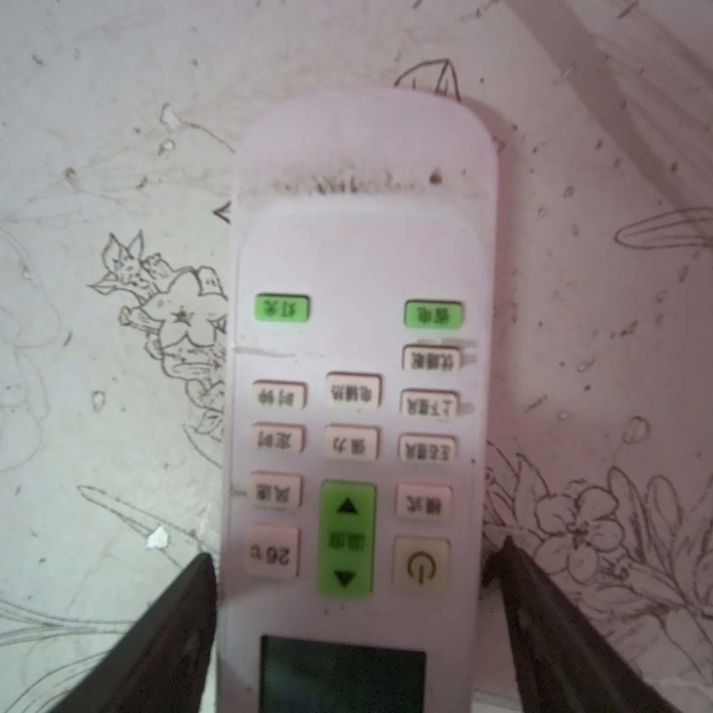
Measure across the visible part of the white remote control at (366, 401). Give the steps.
Real size ≈ 5.3 cm
Endpoints: (228, 397), (487, 406)
Size in pixels = √((487 - 228)² + (406 - 397)²) = 259 px
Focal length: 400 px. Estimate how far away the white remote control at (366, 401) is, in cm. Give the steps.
Depth = focal length × real size / size in pixels = 400 × 5.3 / 259 = 8.2 cm
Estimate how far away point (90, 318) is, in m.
0.10
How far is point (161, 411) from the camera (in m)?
0.10
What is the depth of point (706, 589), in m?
0.09
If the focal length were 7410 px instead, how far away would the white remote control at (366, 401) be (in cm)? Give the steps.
Depth = focal length × real size / size in pixels = 7410 × 5.3 / 259 = 151.6 cm
